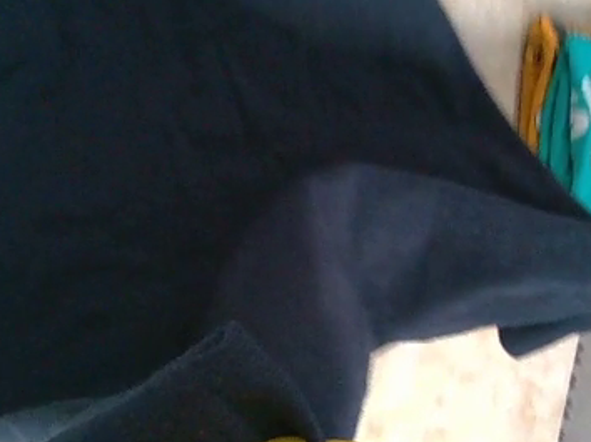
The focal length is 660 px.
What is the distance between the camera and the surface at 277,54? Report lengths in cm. 31 centimeters
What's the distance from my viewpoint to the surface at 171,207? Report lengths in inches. 11 inches
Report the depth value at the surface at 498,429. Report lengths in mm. 532 millimeters
